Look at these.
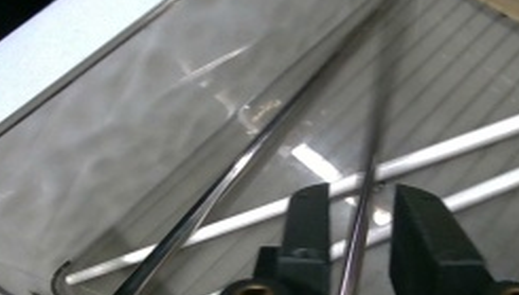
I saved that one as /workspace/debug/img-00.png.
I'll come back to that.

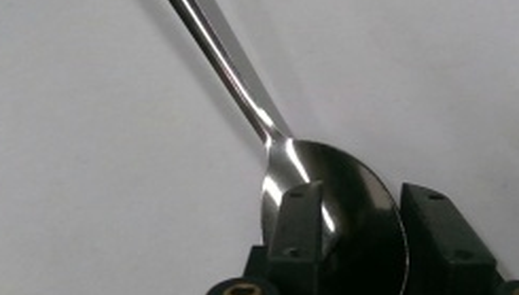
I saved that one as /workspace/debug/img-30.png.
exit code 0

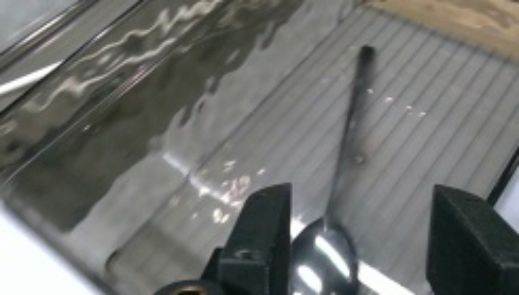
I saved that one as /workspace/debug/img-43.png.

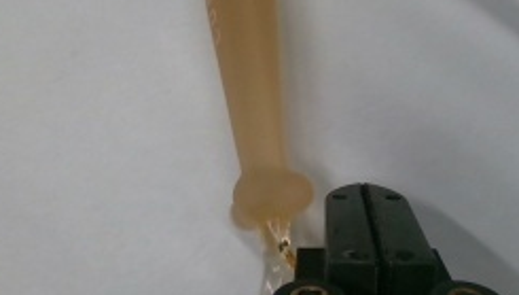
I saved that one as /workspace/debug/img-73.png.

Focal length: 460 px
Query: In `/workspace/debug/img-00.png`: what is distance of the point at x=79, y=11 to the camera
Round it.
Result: The camera is 0.29 m from the point at x=79, y=11.
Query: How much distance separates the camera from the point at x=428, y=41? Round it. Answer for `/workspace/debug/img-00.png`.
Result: 0.23 m from the camera.
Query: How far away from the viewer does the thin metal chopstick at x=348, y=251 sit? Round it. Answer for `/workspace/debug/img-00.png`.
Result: Approximately 0.18 m.
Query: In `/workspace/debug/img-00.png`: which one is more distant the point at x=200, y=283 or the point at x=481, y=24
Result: The point at x=481, y=24, it's more distant.
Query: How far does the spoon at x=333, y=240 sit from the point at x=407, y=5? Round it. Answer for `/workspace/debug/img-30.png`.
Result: That's roughly 0.08 m.
